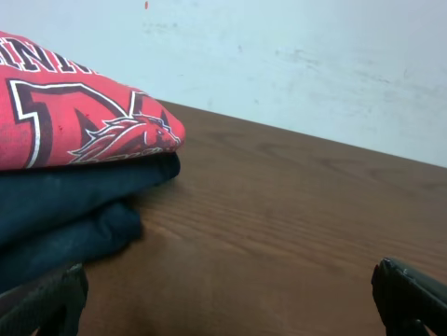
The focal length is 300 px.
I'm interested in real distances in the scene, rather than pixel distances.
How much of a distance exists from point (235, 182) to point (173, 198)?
0.10 metres

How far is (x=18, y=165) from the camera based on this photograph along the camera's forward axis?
0.597 ft

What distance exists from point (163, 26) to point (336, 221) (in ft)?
1.44

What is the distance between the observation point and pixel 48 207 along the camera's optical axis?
205 mm

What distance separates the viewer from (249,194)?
41.1 cm

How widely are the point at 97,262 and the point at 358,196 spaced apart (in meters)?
0.38

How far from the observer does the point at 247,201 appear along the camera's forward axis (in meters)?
0.40

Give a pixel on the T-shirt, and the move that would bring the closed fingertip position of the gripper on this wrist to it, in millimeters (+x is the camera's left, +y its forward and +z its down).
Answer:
(33, 103), offset (115, 88, -73)

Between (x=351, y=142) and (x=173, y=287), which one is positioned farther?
(x=351, y=142)

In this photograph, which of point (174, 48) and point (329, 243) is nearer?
point (329, 243)

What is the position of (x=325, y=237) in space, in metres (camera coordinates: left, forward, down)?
(-0.126, 0.369, 0.086)

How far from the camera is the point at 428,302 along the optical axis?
0.226ft

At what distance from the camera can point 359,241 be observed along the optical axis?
0.38m

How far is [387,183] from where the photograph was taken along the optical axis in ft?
1.69

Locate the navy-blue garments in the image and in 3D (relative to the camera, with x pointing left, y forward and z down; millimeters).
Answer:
(15, 224), at (129, 189, 35)

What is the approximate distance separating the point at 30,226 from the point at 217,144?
1.116 feet

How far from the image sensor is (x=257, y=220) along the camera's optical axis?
36.9 cm

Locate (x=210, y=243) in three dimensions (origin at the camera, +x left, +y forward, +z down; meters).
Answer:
(0.014, 0.324, 0.081)

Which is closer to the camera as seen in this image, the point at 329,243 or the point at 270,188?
the point at 329,243
